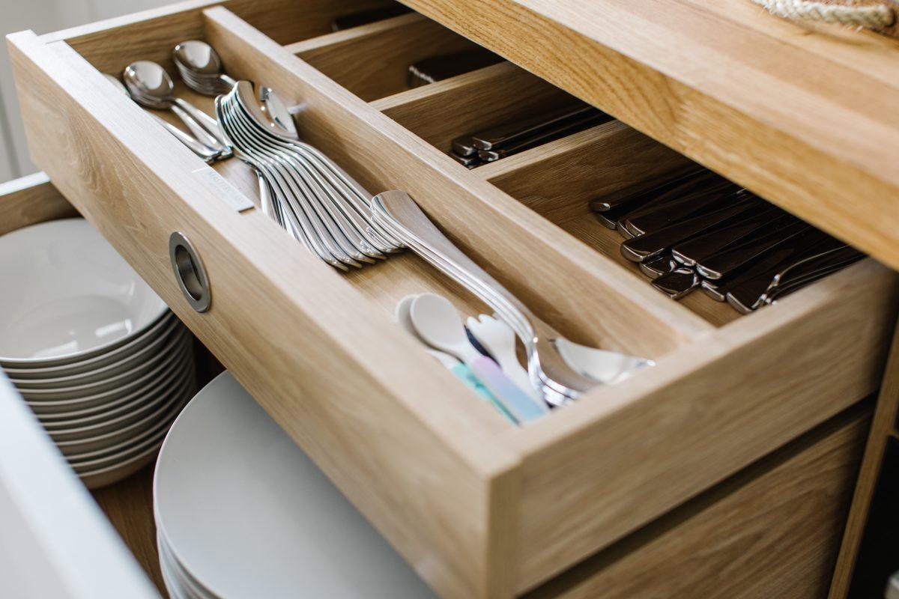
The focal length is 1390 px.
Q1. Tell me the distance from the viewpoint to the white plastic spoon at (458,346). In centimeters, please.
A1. 84.8

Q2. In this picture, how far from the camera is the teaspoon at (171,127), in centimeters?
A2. 106.6

